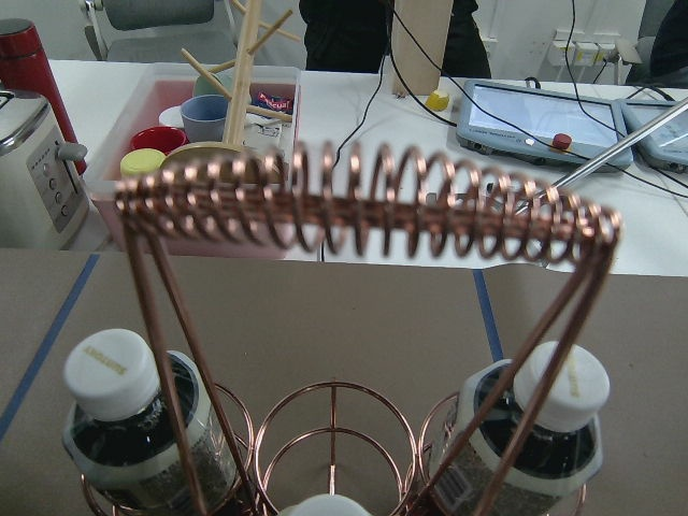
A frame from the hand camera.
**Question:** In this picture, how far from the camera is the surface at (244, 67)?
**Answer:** Its depth is about 68.3cm.

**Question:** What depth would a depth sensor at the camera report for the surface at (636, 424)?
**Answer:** 40.7cm, roughly.

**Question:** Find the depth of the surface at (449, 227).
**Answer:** The camera is 8.5cm from the surface at (449, 227).

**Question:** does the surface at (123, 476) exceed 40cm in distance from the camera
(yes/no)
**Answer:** no

